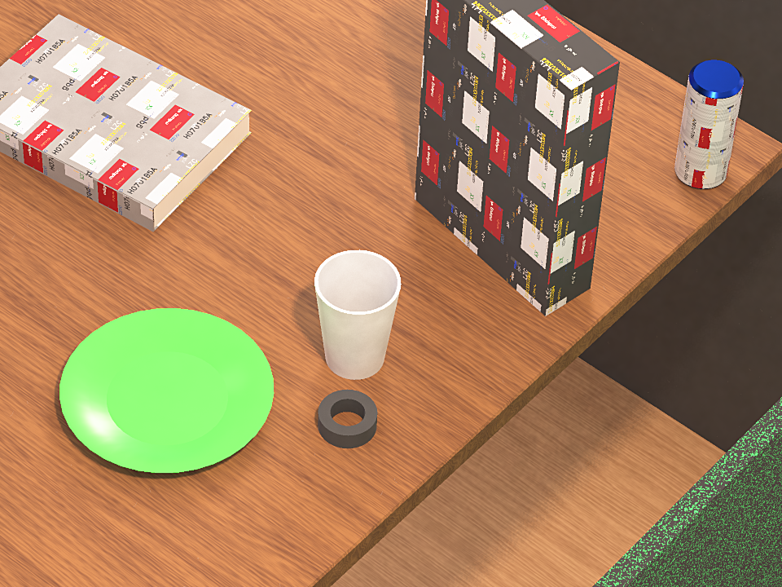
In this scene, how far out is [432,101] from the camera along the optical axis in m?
2.680

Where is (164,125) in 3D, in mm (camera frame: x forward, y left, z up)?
(2811, 224, 166)

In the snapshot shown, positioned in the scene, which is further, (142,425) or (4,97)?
(4,97)

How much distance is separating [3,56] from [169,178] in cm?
27.1

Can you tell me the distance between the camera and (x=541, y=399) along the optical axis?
3.736 meters

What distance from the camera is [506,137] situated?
8.545ft

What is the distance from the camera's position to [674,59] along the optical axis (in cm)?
330.8

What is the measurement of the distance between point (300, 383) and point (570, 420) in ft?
3.690

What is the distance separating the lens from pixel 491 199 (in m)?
2.680

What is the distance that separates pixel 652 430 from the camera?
3.708m

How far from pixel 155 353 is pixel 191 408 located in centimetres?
7.4

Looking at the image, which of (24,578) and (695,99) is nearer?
(24,578)

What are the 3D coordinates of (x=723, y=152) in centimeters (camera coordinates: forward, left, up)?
(278.5, -32.7, 13.9)

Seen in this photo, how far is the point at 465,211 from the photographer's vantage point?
2.731 m

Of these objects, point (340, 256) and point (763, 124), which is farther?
point (763, 124)

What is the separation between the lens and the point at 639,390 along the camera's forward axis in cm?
373.8

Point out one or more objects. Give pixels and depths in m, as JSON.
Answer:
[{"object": "can", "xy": [709, 124], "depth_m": 2.750}, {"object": "cup", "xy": [356, 311], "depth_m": 2.656}]

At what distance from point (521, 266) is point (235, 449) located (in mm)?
340
